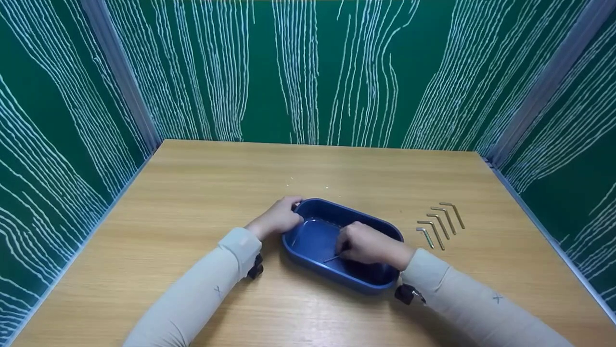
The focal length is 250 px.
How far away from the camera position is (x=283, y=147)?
0.873 m

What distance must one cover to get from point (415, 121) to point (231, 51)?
1.983ft

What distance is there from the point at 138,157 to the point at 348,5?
2.622 feet

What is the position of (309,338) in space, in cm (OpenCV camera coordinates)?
(2.3, 29.0, 45.5)

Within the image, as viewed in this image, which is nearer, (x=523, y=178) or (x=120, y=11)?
(x=120, y=11)

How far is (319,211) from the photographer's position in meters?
0.603

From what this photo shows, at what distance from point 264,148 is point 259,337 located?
566 mm

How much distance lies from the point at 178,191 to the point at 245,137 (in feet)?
0.979

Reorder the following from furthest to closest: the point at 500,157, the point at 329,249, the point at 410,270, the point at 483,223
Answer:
1. the point at 500,157
2. the point at 483,223
3. the point at 329,249
4. the point at 410,270

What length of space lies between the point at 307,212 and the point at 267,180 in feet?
0.666

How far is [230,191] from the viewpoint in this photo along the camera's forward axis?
717mm

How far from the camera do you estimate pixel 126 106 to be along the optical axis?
0.787m

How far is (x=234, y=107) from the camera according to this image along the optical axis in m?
0.822

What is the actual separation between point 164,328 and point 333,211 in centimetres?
38.7

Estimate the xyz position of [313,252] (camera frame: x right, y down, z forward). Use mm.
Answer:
(40, 173, 576)

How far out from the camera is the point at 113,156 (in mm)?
749

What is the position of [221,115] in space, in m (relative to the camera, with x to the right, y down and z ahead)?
(-0.246, -0.198, 0.842)

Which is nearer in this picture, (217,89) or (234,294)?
(234,294)

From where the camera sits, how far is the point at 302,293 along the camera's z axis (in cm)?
51.1

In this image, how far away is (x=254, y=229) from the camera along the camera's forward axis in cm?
49.4

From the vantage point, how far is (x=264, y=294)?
20.01 inches

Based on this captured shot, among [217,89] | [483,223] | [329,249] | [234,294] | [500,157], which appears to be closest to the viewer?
[234,294]
